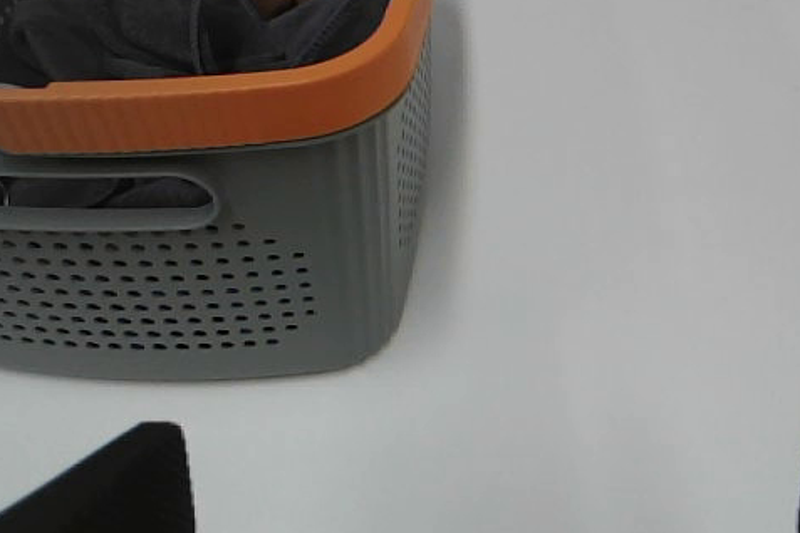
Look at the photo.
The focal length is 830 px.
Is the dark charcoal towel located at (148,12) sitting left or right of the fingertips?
Left
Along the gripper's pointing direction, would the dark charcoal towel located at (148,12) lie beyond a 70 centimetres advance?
No
